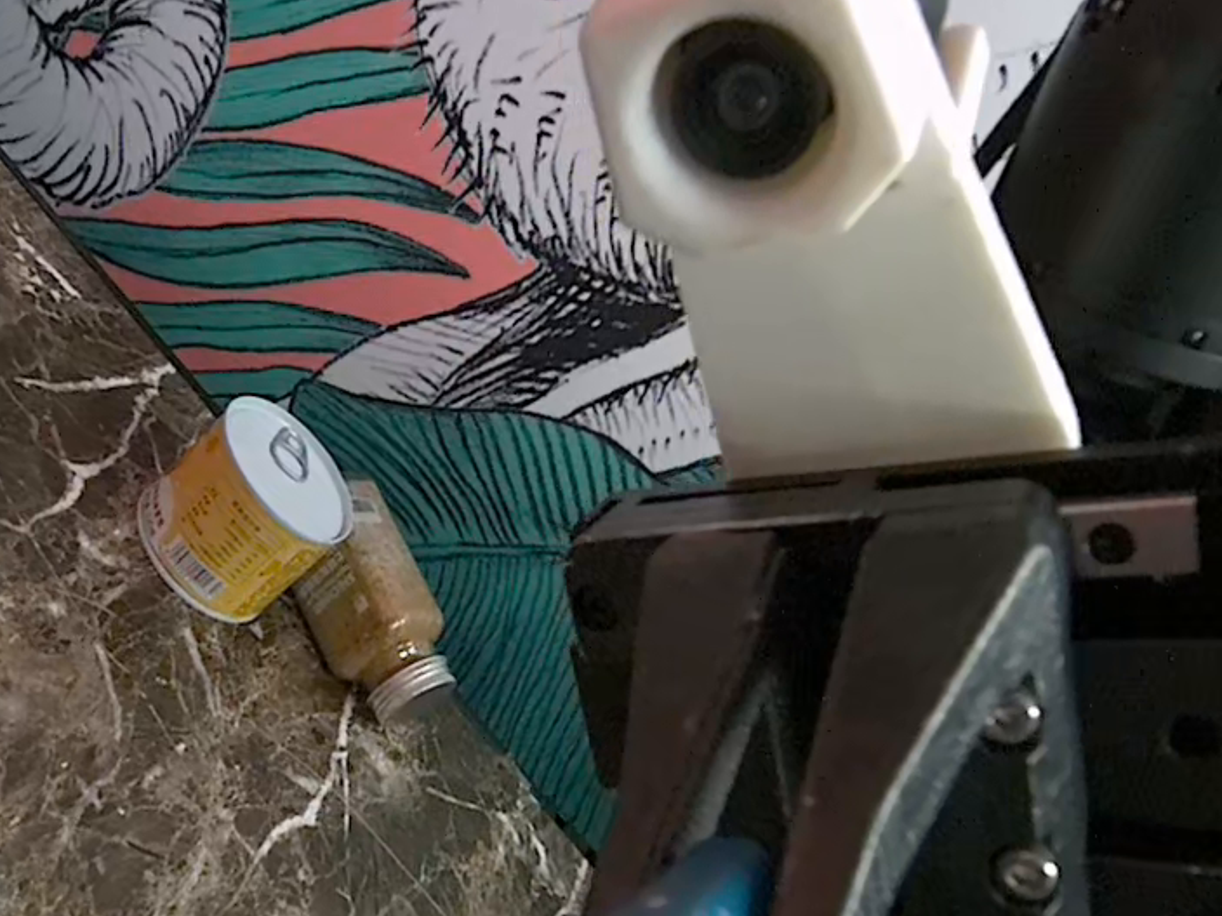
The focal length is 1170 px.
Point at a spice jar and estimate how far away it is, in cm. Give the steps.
Position in the image: (374, 623)
Endpoints: (312, 635), (425, 578)
Size in pixels = √((425 − 312)² + (635 − 578)²) = 127 px
Physical size ≈ 6.1 cm
Distance from the camera = focal length × physical size / size in pixels = 1170 × 6.1 / 127 = 56.2 cm
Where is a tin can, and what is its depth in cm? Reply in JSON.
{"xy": [249, 515], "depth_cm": 49.8}
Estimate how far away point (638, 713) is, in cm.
14.9
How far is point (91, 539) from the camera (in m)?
0.496
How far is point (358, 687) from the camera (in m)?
0.590
